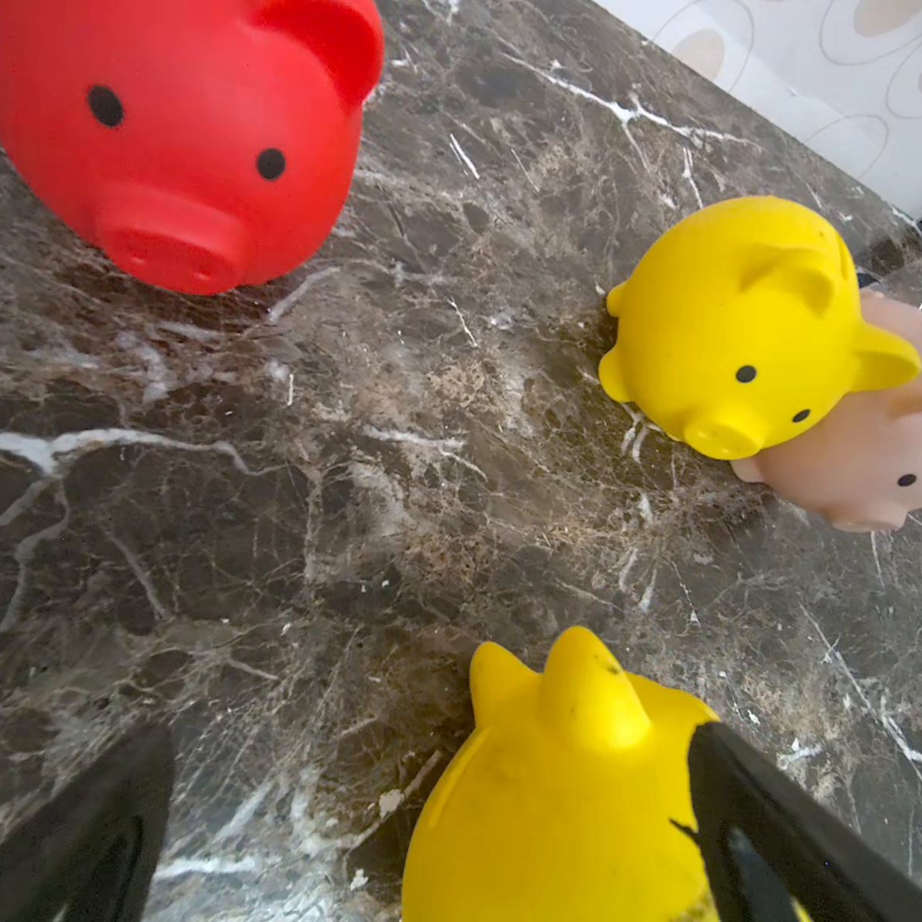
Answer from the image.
Q1. My fingers vs the pale pink piggy bank at x=897, y=446: how far apart, left to right?
A1. Just about 22.7 centimeters to the right.

Q2. lateral delta fingertips to the red piggy bank at x=174, y=113
A2. 5.8 centimeters to the left to line up with the red piggy bank at x=174, y=113.

Q3. What's the left-right and up-down distance between where the gripper is pointing and the pig at x=748, y=340?
A3. Shift 13.3 centimeters to the right and 3.3 centimeters up.

Q4. How far does the TCP still need to travel forward to reach the level of the red piggy bank at x=174, y=113?
A4. Around 7.7 centimeters to go.

